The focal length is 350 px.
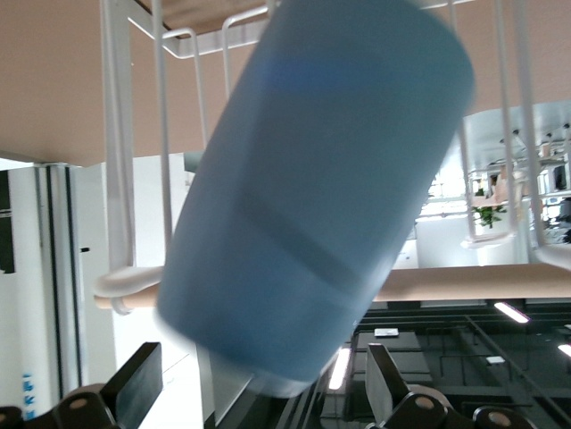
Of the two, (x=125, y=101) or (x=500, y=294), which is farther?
(x=125, y=101)

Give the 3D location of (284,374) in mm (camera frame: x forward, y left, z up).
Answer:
(101, 1, -46)

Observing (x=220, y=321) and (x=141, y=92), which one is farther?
(x=141, y=92)

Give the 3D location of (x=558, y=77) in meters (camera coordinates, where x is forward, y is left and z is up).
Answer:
(0.372, -0.293, 0.153)

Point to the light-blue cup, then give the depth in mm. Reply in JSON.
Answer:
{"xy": [312, 206], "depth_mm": 93}

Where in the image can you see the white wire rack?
(116, 179)

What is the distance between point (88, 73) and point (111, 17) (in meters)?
0.119

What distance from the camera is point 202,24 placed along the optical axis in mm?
227

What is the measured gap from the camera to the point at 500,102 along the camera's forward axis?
443 mm

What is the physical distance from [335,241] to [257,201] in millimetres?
24

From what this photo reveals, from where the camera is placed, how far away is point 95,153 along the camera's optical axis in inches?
20.81

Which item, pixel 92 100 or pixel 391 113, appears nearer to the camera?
pixel 391 113

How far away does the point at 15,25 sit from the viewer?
213 millimetres

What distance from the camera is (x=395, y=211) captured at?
0.100 m

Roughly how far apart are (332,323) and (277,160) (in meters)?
0.052

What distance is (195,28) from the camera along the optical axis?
23.1 centimetres

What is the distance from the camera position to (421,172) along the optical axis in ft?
0.328

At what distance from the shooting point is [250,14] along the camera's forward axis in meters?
0.213

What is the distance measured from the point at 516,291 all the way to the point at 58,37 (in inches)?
11.74
